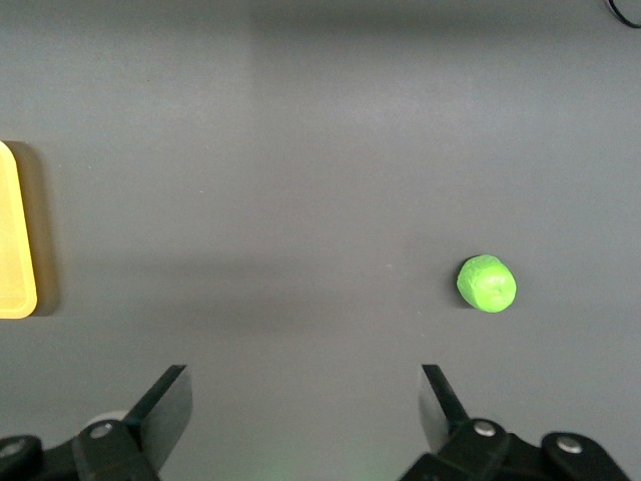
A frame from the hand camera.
Determine whether the green apple is narrower than 1.9 inches. (Y/N) N.
